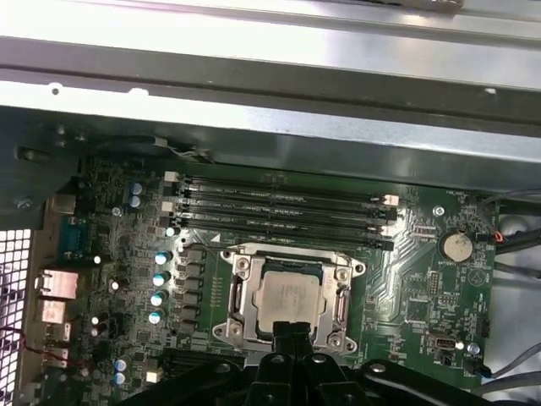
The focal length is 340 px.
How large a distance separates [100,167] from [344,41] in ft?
0.690

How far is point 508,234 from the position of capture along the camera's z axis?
251 mm

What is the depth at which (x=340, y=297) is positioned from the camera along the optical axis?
9.10 inches

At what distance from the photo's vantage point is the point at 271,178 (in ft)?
0.778

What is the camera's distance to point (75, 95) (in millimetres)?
91

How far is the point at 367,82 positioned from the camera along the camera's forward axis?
89 mm

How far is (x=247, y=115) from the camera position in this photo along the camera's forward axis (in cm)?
9.0

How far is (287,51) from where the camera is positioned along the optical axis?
265 mm

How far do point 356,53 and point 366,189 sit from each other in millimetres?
113

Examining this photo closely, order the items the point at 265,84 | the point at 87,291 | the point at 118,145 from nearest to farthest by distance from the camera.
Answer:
1. the point at 265,84
2. the point at 118,145
3. the point at 87,291

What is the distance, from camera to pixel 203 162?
229mm

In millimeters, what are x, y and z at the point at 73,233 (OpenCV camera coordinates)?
(-135, 19, 230)

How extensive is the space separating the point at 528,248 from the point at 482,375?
100 mm

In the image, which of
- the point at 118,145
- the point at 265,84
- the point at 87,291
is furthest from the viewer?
the point at 87,291

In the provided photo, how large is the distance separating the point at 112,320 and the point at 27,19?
0.797 feet

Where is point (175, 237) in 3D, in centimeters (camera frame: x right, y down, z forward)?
(-6.6, 2.2, 23.9)

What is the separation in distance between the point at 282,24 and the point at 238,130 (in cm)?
21.2

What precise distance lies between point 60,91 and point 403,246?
0.220 meters

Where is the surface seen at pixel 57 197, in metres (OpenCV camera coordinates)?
(-0.136, -0.006, 0.215)

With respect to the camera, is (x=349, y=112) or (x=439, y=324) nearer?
(x=349, y=112)

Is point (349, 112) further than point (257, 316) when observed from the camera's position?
No

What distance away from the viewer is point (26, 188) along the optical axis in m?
0.168

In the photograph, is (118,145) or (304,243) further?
(304,243)
